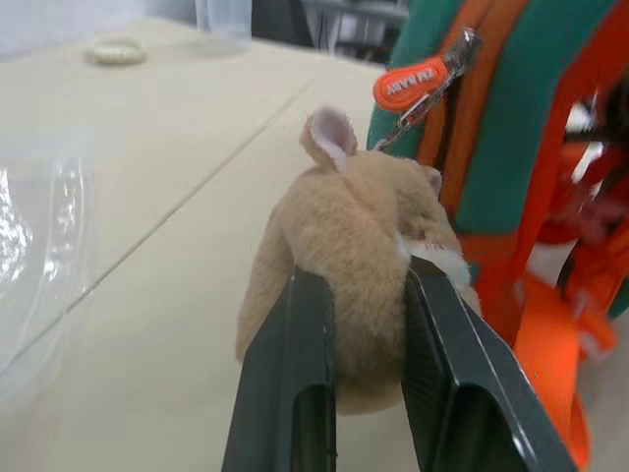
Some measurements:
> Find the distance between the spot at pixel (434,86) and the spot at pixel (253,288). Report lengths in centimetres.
7.9
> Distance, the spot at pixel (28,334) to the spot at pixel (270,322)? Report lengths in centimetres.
22.6
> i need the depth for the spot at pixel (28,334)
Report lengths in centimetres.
22.3
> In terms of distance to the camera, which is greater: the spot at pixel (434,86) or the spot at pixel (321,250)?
spot at pixel (434,86)
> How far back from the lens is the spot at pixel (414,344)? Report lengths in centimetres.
7.1
